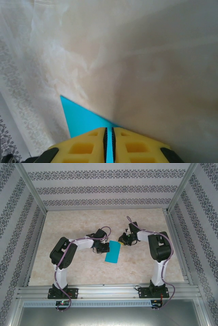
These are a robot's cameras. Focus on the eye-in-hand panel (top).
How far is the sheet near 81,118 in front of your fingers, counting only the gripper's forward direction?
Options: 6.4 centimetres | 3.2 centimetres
3.2 centimetres
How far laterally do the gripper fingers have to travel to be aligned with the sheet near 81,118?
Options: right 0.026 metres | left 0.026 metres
left 0.026 metres
